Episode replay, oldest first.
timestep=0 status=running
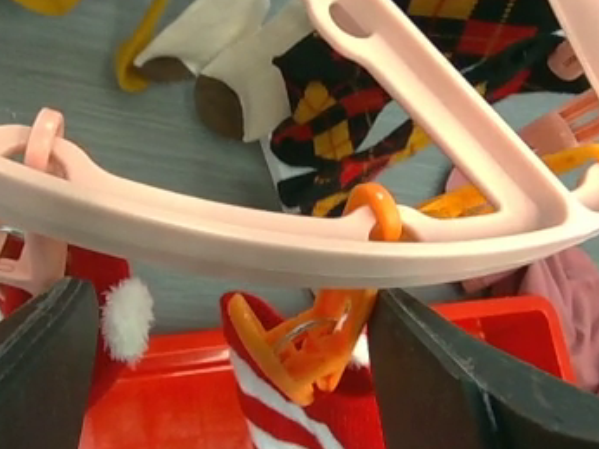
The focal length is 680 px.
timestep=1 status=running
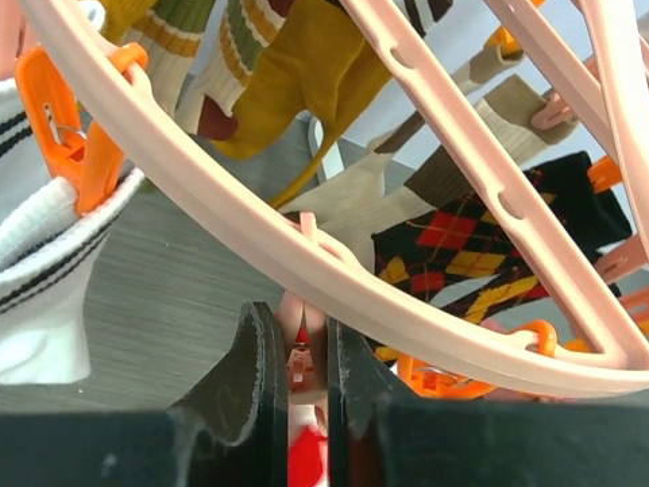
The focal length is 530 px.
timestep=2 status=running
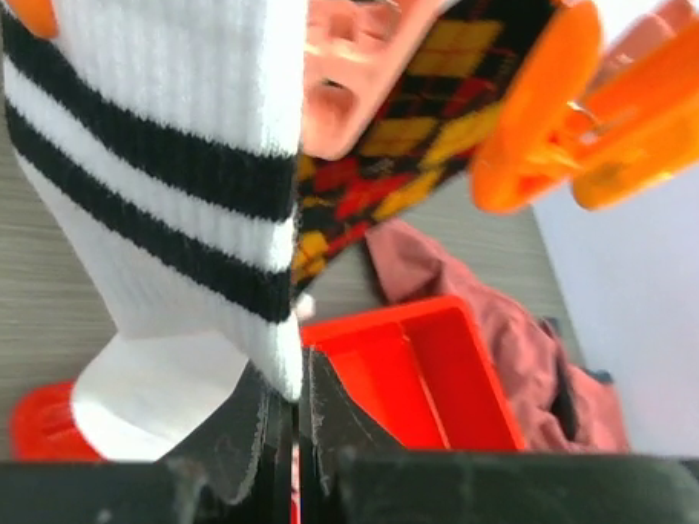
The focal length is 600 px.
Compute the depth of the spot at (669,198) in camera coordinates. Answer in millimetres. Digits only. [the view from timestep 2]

894

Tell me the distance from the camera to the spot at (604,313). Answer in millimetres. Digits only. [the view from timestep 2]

937

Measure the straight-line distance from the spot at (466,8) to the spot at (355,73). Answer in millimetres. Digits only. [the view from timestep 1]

214

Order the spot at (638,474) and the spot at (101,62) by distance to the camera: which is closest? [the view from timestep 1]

spot at (638,474)

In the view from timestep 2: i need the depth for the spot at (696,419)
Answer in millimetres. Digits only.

833

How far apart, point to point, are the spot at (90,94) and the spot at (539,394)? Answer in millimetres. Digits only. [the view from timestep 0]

515

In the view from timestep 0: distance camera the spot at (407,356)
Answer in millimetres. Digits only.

118

